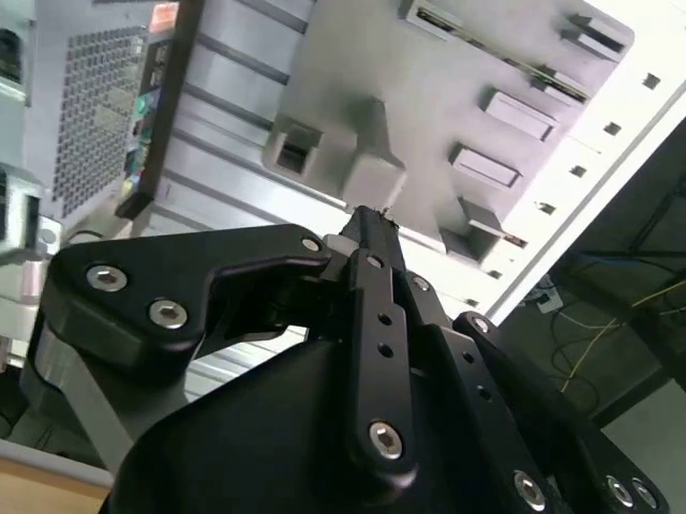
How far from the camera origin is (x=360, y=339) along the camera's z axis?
0.083m

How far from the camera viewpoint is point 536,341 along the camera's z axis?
153.7 centimetres

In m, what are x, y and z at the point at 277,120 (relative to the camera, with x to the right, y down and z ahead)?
(-0.052, -0.108, 0.339)

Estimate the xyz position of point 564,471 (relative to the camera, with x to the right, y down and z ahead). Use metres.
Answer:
(0.046, 0.045, 0.087)

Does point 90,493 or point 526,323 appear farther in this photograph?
point 526,323

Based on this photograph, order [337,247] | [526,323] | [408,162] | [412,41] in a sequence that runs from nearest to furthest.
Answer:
1. [337,247]
2. [412,41]
3. [408,162]
4. [526,323]

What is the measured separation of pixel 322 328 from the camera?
0.354ft

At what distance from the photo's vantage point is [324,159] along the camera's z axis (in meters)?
0.353

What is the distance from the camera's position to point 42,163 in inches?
8.15

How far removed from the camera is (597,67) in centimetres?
30.7

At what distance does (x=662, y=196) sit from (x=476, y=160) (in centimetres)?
117.3

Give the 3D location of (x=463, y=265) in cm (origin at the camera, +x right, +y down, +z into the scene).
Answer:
(11.9, 1.0, 41.3)

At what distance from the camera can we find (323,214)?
0.390m

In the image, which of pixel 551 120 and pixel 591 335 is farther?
pixel 591 335

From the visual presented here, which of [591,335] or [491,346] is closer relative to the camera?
[491,346]

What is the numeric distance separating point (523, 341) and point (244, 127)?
4.796 ft

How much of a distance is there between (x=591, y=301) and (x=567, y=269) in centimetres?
16.8

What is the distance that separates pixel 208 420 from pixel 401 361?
0.038m

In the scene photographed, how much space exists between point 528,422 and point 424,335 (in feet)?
0.101

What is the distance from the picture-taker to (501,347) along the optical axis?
0.110 m

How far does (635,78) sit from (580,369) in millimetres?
1568

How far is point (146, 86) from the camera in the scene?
0.292m

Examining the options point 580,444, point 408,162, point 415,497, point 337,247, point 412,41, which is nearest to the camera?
point 415,497
